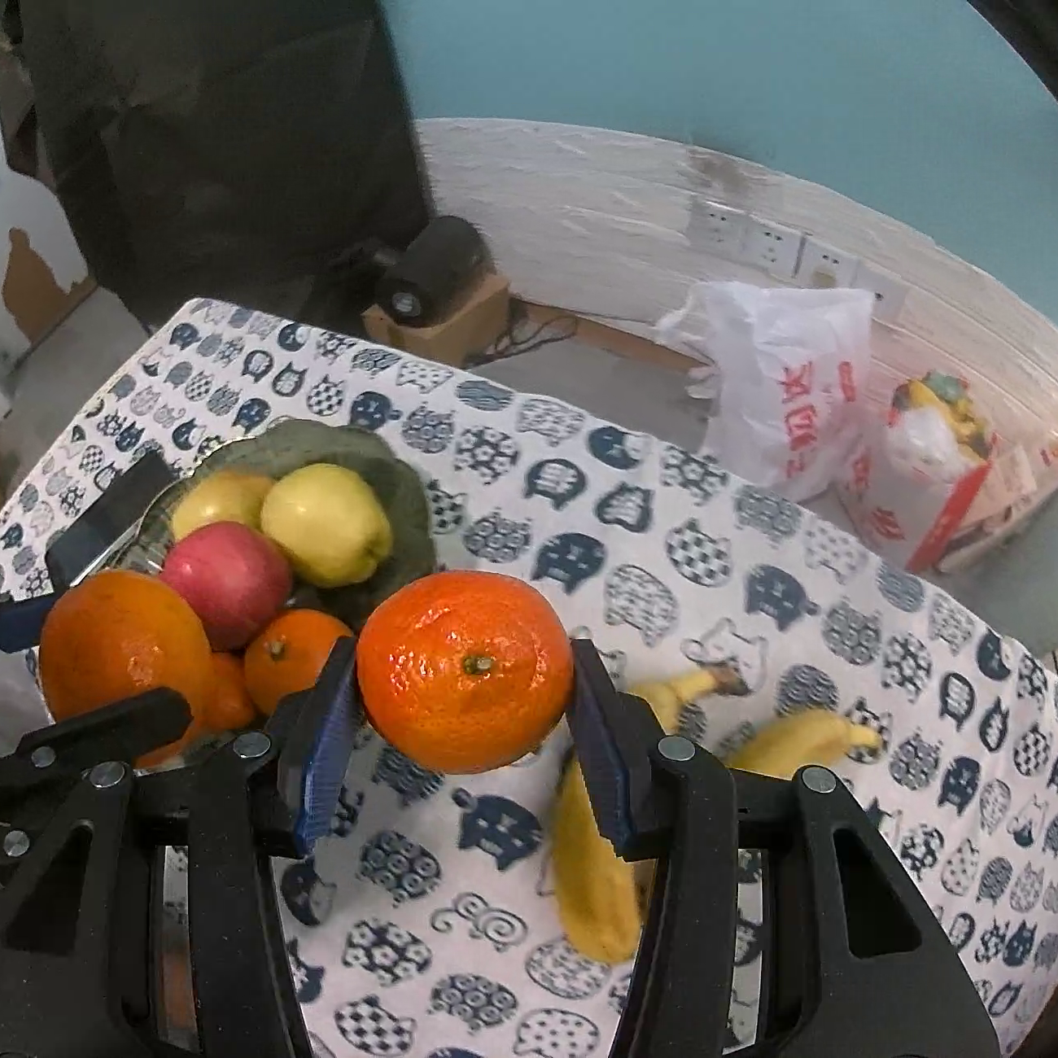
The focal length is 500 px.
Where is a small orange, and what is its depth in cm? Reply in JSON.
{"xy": [464, 659], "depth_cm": 9.1}
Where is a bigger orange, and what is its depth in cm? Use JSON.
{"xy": [120, 633], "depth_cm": 12.1}
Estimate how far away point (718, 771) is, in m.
0.068
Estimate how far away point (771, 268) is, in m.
0.551
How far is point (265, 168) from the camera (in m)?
0.542
